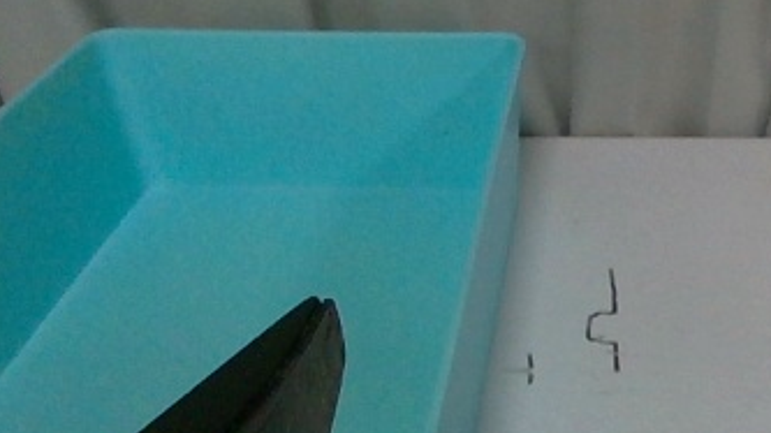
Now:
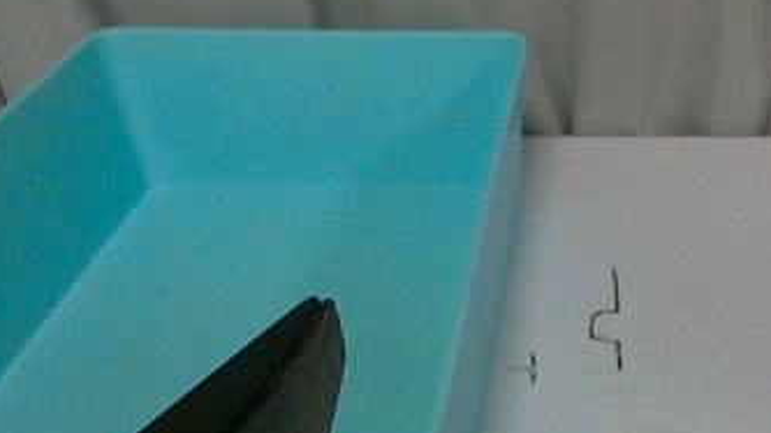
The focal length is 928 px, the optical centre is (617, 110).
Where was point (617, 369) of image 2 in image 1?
[614, 370]
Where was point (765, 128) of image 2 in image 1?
[762, 129]
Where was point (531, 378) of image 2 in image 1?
[528, 379]
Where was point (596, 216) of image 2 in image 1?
[594, 217]
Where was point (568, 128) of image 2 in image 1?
[566, 129]
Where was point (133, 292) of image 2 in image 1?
[130, 294]
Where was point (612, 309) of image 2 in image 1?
[609, 310]
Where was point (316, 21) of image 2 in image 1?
[313, 23]
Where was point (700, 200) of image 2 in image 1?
[698, 201]
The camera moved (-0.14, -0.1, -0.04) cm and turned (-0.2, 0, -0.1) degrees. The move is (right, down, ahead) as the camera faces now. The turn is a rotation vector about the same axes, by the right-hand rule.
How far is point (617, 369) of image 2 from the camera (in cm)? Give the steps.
In image 1: (614, 370)
Lens distortion: small
Corrected for the turn = (614, 370) rotated by (0.2, 0, 0.1) degrees = (614, 367)
Shift in x = 614 - 617 = -3 px, too small to triangulate
Depth by eye ≈ 43.4 cm
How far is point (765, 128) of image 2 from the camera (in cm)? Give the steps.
In image 1: (762, 129)
Lens distortion: small
Corrected for the turn = (762, 129) rotated by (0.2, 0, 0.1) degrees = (762, 126)
Shift in x = 762 - 765 = -3 px, too small to triangulate
Depth by eye ≈ 60.5 cm
